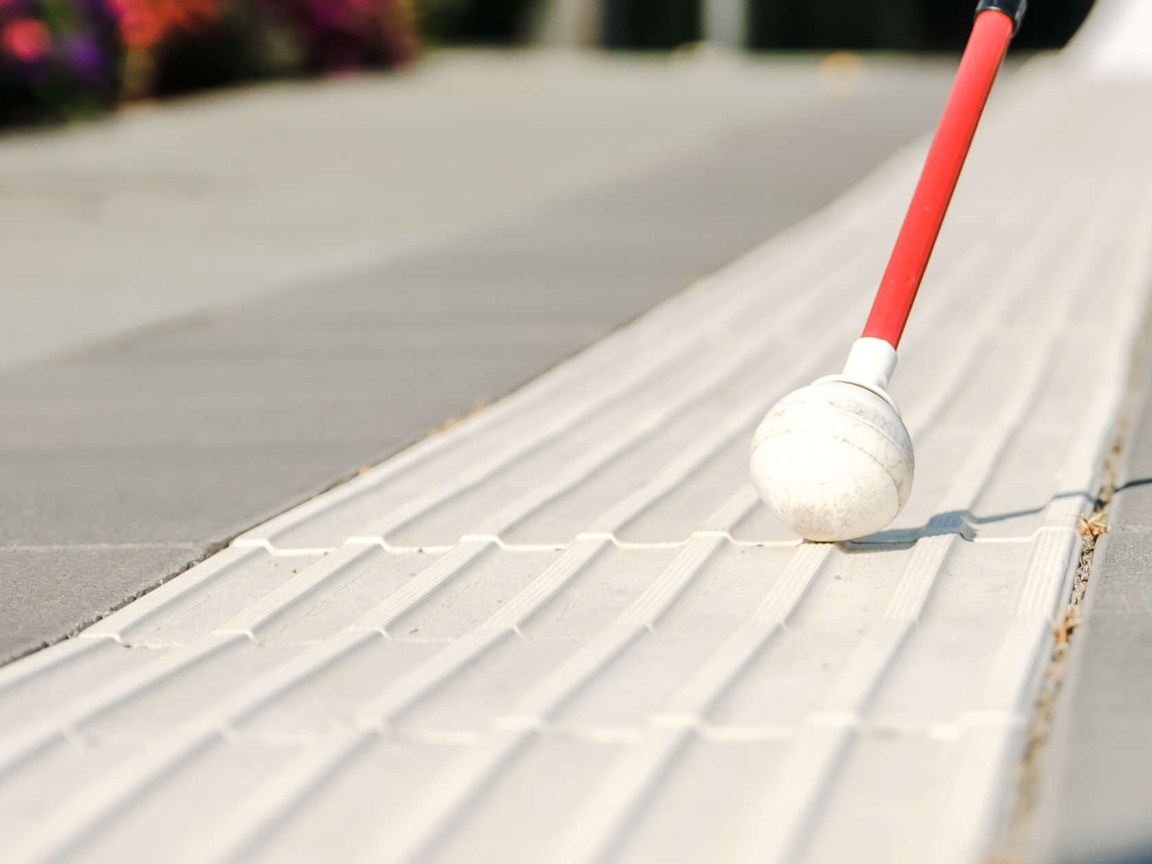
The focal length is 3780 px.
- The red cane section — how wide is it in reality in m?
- Probably around 0.01 m.
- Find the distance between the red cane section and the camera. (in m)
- Close to 1.27 m.
